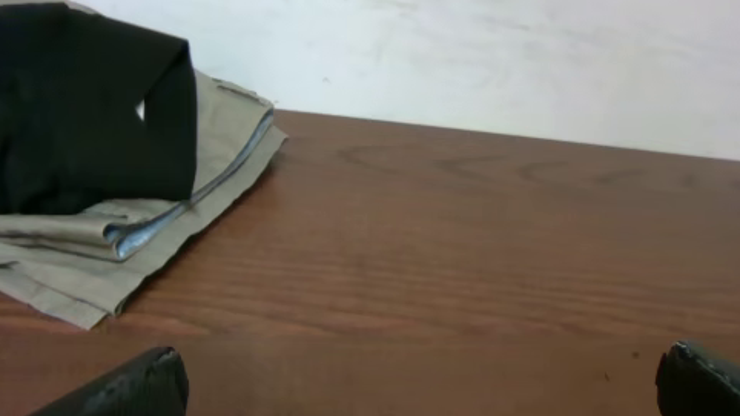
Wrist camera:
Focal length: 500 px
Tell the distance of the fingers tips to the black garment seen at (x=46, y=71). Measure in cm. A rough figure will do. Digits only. 36
